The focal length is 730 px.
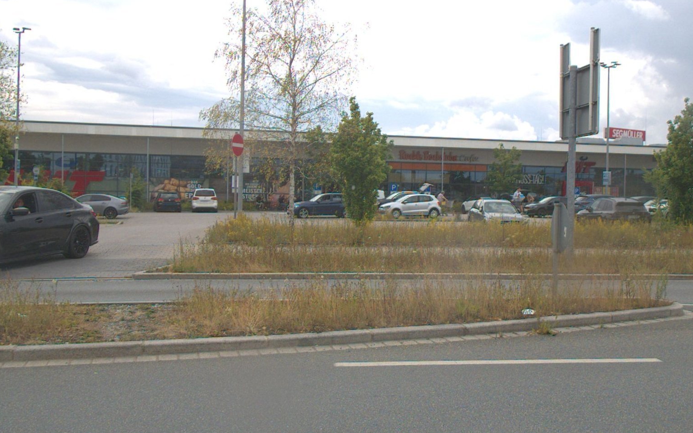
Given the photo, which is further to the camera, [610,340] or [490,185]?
[490,185]

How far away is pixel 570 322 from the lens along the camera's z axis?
322 inches

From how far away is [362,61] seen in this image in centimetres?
2208

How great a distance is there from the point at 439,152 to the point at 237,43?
49.6 metres

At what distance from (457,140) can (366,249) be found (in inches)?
2053

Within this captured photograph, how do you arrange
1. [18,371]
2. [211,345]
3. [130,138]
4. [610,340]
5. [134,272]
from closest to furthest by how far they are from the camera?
1. [18,371]
2. [211,345]
3. [610,340]
4. [134,272]
5. [130,138]

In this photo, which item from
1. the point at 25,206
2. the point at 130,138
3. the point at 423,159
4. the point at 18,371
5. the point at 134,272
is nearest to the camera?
the point at 18,371

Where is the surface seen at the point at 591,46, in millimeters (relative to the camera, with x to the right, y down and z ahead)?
(4981, -3299, 14617)

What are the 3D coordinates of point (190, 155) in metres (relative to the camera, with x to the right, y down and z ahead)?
(-13.75, -5.18, 65.38)

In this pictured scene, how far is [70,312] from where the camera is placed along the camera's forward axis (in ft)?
27.0

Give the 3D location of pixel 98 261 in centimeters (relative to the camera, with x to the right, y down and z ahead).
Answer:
(-508, 87, 1537)

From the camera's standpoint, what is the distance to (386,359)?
21.7 ft

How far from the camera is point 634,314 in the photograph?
28.5 ft

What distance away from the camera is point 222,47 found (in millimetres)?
21666

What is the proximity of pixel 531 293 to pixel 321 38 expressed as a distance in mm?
14236

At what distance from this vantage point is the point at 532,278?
27.8ft

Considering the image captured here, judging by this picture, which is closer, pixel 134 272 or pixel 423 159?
pixel 134 272

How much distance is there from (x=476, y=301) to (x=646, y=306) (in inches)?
96.5

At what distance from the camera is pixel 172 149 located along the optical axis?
65.0m

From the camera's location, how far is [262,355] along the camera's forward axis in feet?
21.8

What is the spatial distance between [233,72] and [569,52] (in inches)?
380

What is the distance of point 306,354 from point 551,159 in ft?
232
